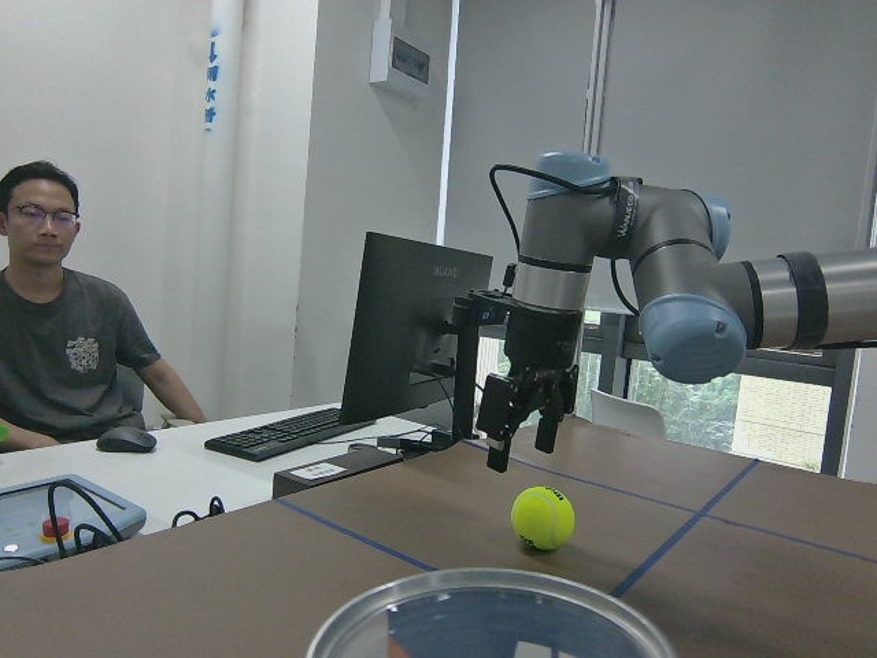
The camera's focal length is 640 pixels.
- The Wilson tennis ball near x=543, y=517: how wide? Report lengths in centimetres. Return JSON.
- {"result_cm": 6.7}
